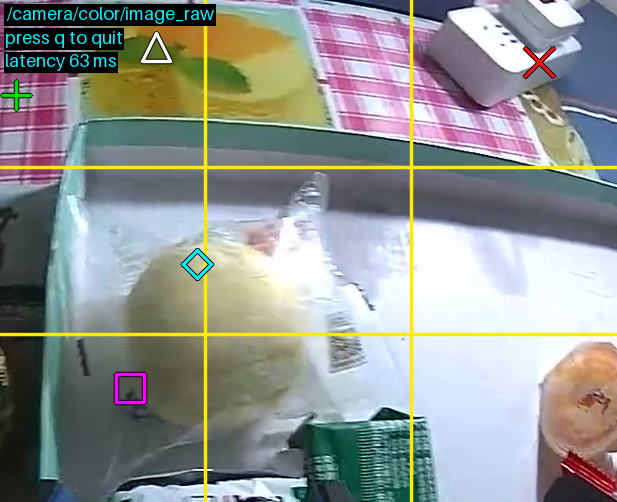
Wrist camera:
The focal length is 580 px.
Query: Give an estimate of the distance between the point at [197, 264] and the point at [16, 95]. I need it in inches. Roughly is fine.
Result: distance from the point at [197, 264] to the point at [16, 95] is roughly 5 inches
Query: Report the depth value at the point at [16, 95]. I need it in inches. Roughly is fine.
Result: The picture puts the point at [16, 95] at a depth of 9 inches.
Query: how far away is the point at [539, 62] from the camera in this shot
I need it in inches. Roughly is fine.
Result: From the lens, the point at [539, 62] is about 12 inches away.
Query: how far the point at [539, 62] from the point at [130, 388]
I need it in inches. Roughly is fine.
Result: In the real scene, the point at [539, 62] and the point at [130, 388] are separated by 11 inches, point to point.
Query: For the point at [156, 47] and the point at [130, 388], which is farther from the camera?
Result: As for the point at [156, 47] and the point at [130, 388], the farther away is the point at [156, 47].
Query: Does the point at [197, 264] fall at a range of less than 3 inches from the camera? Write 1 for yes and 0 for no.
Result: 0
